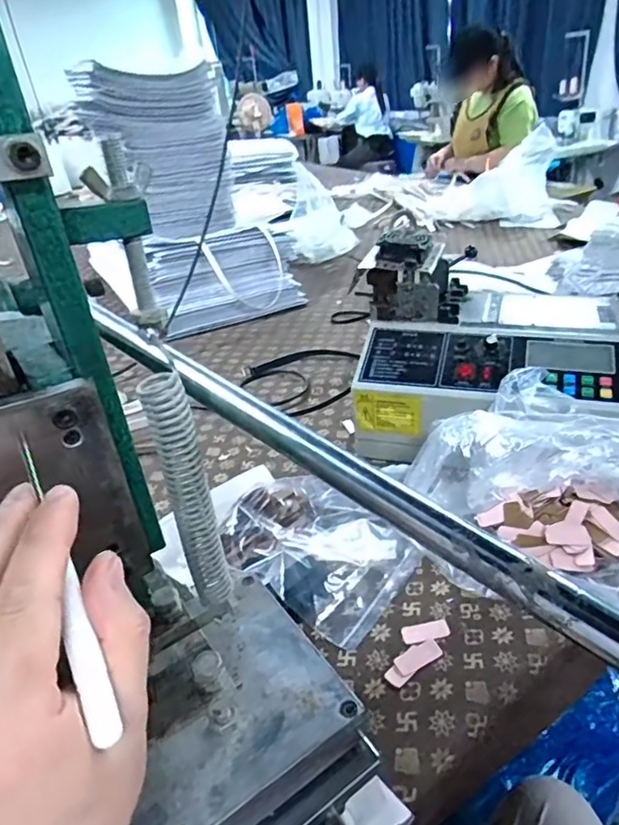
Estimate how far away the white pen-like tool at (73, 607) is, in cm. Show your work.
Edges: (23, 436), (110, 748)
Real size parallel to the image plane ≈ 12.9 cm
Size in the image = √((110 - 23)² + (748 - 436)²) = 324 px
Focal length ≈ 550 px
Depth = focal length · real size / size in the image = 550 · 12.9 / 324 = 21.9 cm
